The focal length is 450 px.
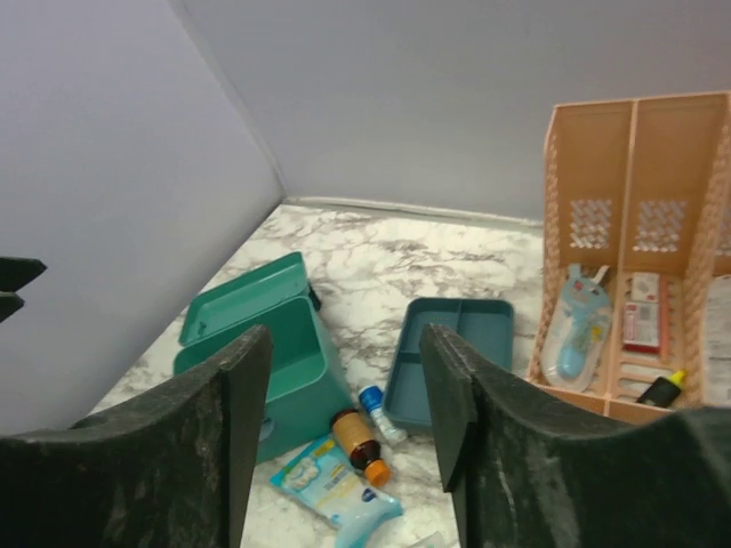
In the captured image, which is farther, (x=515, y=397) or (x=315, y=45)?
(x=315, y=45)

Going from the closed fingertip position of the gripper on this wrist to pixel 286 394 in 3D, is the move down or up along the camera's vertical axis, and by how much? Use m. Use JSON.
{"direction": "down", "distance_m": 0.122}

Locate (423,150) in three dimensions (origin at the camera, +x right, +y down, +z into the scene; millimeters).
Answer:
(100, -228, 812)

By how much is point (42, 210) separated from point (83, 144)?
0.129 m

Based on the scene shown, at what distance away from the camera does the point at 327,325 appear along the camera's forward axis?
765 millimetres

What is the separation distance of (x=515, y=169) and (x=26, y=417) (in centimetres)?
92.0

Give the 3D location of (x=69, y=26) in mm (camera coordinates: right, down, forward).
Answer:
(-473, -395, 704)

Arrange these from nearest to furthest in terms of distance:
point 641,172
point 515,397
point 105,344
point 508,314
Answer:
1. point 515,397
2. point 641,172
3. point 508,314
4. point 105,344

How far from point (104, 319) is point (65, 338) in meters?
0.070

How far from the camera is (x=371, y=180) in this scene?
0.940m

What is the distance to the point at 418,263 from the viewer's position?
800 mm

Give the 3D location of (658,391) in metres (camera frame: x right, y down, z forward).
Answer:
(0.329, 0.130, 0.503)

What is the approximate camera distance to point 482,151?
74.9 centimetres

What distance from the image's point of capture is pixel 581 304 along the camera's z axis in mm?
593

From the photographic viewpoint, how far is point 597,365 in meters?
0.557

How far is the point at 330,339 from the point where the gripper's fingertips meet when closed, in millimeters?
542

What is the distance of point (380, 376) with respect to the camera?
0.660 meters

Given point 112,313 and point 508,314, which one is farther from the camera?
point 112,313

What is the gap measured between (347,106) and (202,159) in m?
0.333

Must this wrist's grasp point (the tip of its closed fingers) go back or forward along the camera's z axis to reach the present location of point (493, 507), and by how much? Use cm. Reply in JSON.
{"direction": "back", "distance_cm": 7.3}

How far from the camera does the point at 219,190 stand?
0.980 metres

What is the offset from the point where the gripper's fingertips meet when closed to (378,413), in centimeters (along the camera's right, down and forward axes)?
(2.1, 16.0, 43.3)

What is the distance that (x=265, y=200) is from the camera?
1.089 m

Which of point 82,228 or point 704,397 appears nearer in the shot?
point 704,397

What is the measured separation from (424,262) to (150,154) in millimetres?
552

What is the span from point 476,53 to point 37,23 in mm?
657

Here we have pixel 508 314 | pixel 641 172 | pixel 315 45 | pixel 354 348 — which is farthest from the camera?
pixel 315 45
